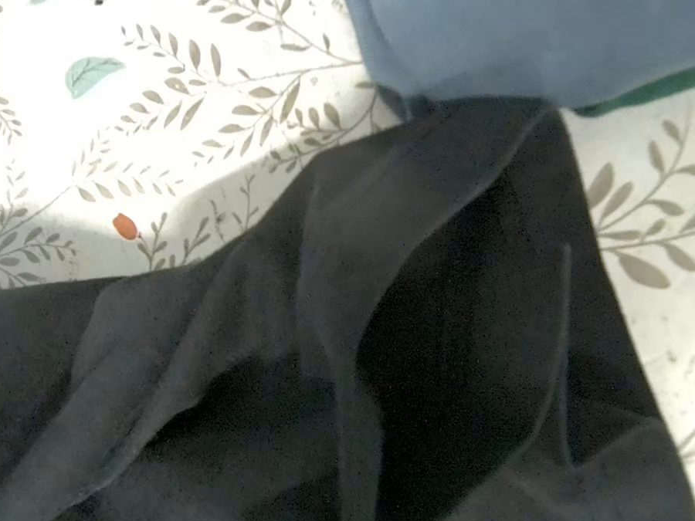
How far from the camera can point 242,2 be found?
16.7 centimetres

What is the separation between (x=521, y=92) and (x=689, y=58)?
32mm

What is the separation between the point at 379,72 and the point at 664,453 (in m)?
0.116

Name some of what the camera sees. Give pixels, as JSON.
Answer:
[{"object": "cloth", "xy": [113, 511]}]

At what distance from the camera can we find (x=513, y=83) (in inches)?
4.59

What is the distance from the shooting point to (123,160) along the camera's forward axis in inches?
6.81

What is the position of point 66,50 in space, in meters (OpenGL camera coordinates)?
(-0.093, 0.063, -0.180)

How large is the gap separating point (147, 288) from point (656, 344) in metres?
0.147

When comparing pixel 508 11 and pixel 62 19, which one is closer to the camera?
pixel 508 11

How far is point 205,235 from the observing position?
0.166 metres

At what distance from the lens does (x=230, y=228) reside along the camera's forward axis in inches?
6.45

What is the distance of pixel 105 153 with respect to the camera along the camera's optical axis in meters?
0.175

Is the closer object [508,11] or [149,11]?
[508,11]

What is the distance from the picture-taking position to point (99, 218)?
17.4 centimetres

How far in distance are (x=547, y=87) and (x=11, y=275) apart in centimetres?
17.6

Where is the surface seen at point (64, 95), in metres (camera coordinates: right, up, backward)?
(-0.094, 0.050, -0.179)

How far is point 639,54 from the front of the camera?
4.23 inches

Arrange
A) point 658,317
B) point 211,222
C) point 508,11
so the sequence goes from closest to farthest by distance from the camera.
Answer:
point 508,11 → point 658,317 → point 211,222
